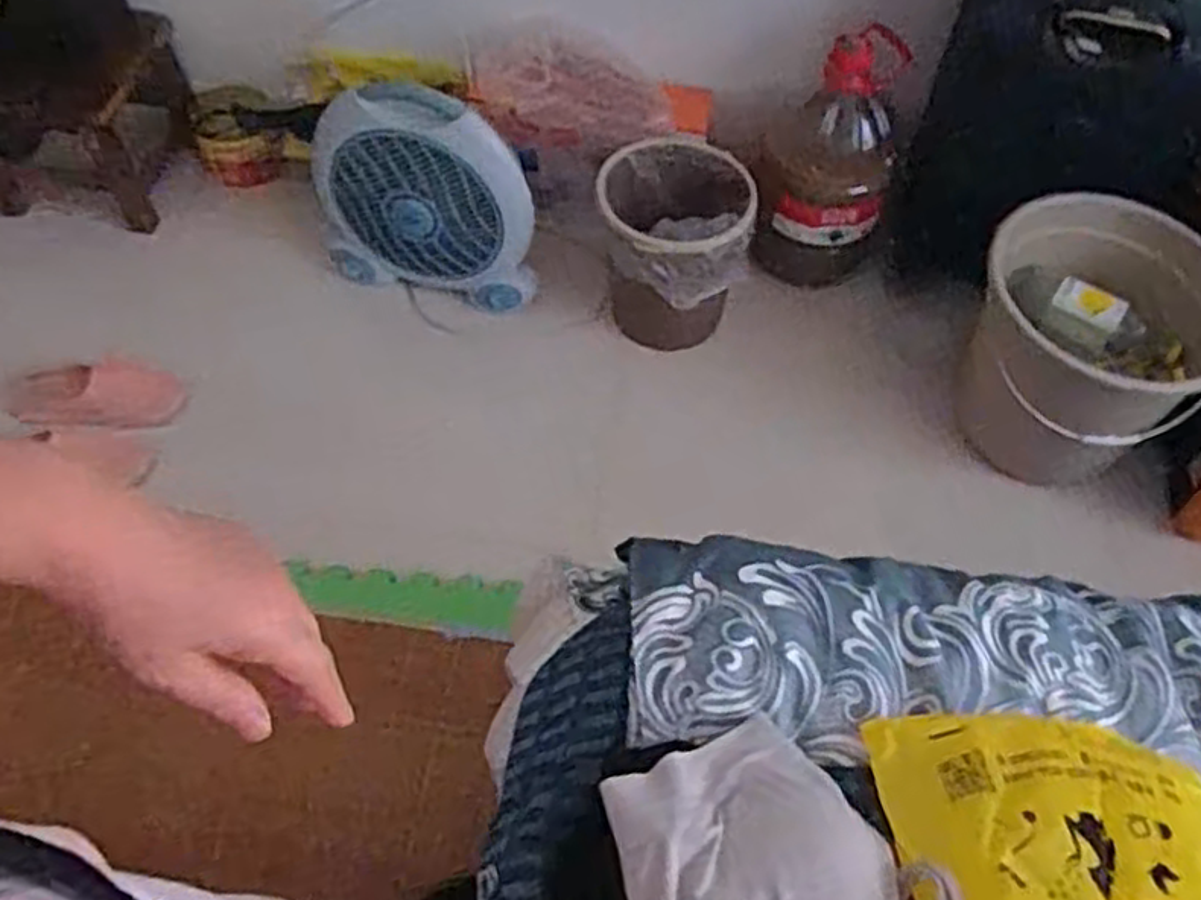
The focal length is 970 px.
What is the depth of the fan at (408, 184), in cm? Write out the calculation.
Edge pixels: (421, 86), (421, 290)
True size ≈ 33.1 cm
Apparent size = 290 - 86 = 204 px
Depth = focal length × true size / apparent size = 970 × 33.1 / 204 = 157.4 cm
